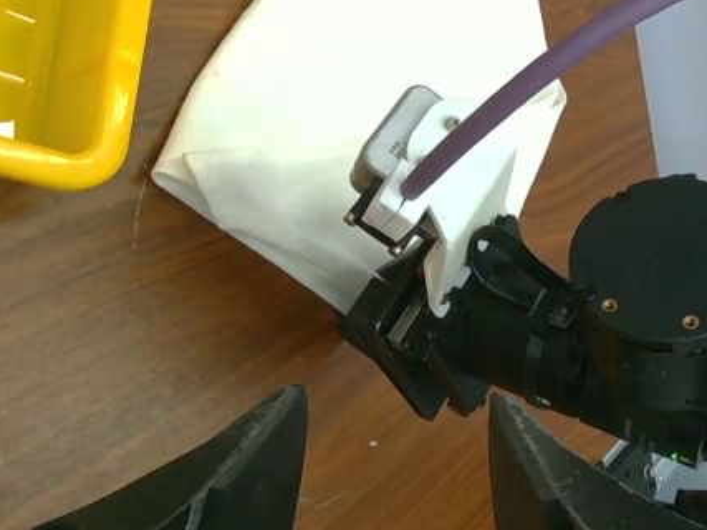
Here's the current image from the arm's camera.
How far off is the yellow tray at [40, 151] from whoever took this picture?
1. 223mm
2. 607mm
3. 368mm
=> 1.
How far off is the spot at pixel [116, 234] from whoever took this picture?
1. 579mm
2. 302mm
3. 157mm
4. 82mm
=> 2.
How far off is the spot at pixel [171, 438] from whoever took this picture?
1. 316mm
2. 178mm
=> 1.
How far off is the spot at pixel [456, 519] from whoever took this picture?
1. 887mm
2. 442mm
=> 2.
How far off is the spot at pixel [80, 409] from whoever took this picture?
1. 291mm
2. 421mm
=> 1.
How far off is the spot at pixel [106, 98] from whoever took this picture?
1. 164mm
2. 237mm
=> 2.
